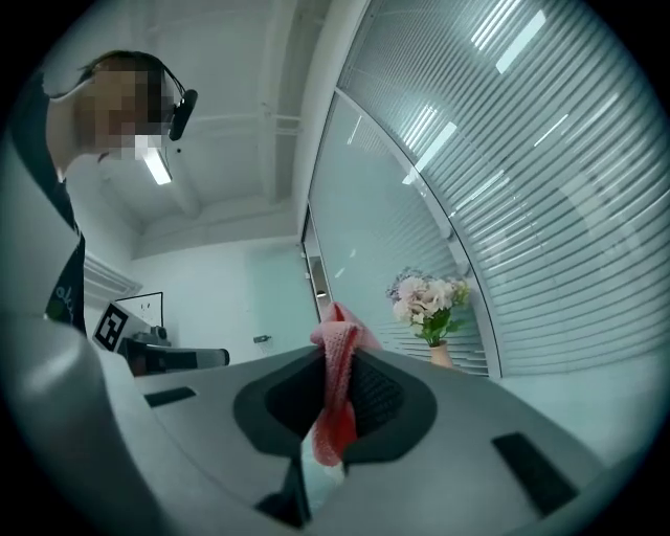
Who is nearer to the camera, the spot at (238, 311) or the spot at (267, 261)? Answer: the spot at (238, 311)
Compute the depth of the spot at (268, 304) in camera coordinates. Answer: 6.9 feet
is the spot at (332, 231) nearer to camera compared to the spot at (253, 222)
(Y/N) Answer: Y
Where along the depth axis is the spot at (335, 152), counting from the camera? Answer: 3.0 feet
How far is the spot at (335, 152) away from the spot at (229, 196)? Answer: 8.6 feet
